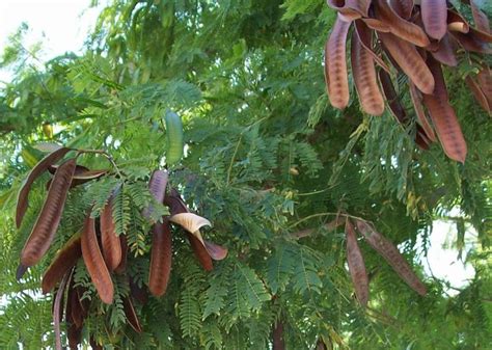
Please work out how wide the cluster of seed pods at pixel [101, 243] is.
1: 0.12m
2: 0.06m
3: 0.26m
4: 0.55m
3
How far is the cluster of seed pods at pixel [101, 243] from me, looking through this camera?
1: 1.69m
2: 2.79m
1
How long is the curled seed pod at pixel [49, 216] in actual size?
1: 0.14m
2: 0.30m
1
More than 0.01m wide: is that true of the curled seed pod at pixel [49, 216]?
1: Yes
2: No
1
